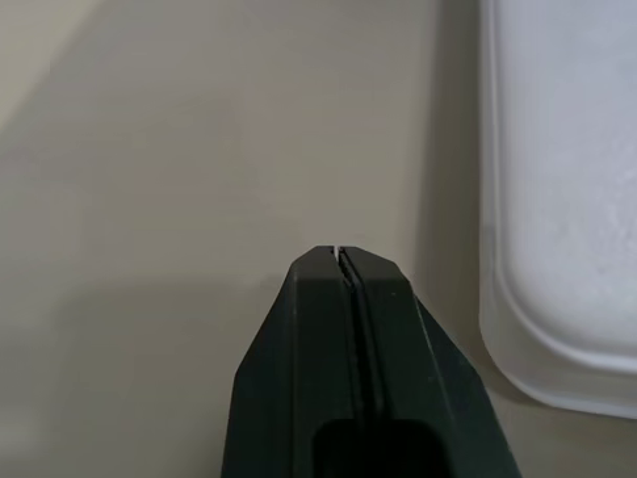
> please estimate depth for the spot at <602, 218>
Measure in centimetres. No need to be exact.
9 cm from the camera.
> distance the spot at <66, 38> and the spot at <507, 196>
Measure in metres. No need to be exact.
I'd say 0.18 m.
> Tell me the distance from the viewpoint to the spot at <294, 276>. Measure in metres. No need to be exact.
Estimated at 0.08 m.
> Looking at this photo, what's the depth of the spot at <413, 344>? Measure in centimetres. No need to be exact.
Somewhere near 7 cm.
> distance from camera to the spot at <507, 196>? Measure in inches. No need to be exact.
About 4 in.
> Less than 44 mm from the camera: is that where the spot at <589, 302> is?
nope
